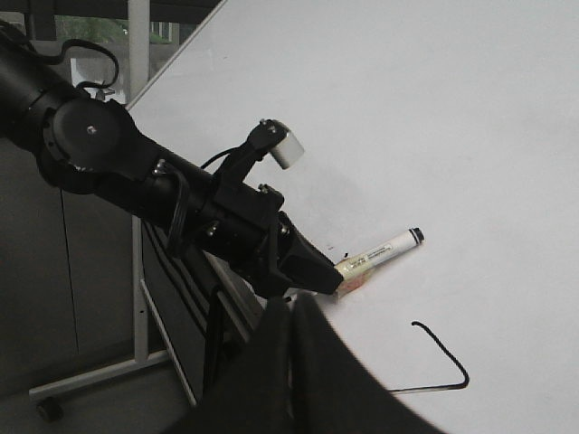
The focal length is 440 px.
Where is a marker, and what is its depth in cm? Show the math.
Pixel: (356, 268)
Edge pixels: (344, 277), (418, 228)
Size in pixels = sqrt((418 - 344)^2 + (277 - 228)^2) = 89 px
Real size ≈ 7.8 cm
Distance = focal length * real size / size in pixels = 440 * 7.8 / 89 = 38.6 cm
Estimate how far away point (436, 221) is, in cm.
38.6
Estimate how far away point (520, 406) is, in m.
0.290
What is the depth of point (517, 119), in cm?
38.9
